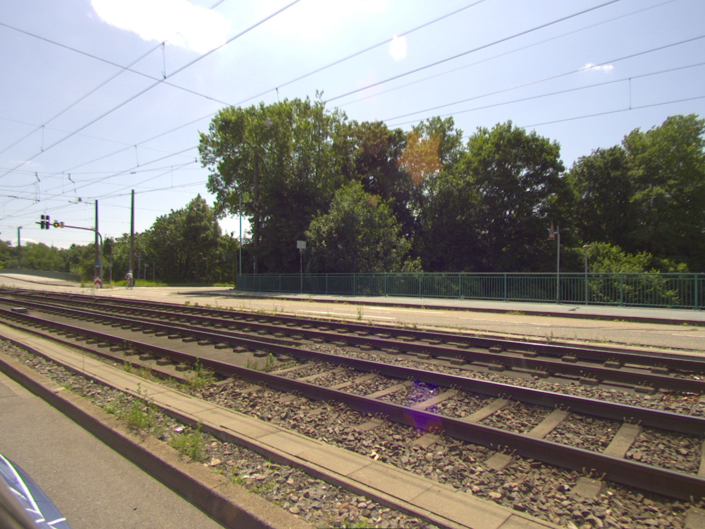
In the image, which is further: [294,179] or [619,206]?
[619,206]

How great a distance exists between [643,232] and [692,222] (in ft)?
14.8

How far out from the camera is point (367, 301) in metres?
21.4

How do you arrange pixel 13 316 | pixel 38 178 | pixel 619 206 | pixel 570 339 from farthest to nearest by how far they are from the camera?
pixel 619 206
pixel 38 178
pixel 13 316
pixel 570 339

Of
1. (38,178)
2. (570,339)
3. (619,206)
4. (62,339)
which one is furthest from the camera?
(619,206)

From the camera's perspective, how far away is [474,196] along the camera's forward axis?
135 feet

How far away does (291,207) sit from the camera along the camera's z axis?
119ft

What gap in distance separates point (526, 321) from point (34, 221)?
133 ft

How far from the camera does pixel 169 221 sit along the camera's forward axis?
63136 millimetres

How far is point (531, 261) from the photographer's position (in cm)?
3701

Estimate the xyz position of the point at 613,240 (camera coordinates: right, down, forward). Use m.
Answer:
(27.51, -2.44, 45.30)

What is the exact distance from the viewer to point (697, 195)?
4079cm

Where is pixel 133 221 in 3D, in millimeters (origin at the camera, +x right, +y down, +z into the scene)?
(-27238, -5259, 55941)

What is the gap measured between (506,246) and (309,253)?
65.0ft

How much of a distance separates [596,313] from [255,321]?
11196mm

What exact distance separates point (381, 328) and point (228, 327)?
4005mm

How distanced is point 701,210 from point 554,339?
44.0 m

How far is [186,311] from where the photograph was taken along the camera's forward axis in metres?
16.2

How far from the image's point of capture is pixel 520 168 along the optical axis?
40918mm

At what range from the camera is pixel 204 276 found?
66458mm

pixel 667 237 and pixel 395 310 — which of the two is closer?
pixel 395 310

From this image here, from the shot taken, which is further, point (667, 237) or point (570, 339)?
point (667, 237)

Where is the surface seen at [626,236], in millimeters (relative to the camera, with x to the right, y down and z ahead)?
(27351, -2664, 42852)
